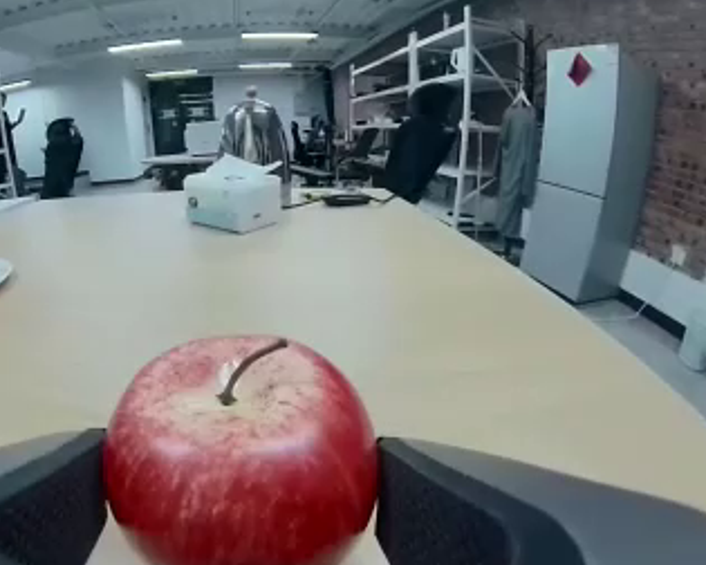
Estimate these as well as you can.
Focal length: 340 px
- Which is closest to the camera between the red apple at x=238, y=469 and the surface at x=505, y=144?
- The red apple at x=238, y=469
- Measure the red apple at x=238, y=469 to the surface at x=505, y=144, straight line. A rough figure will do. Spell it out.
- Ten feet
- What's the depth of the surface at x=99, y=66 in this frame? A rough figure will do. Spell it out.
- Twelve feet
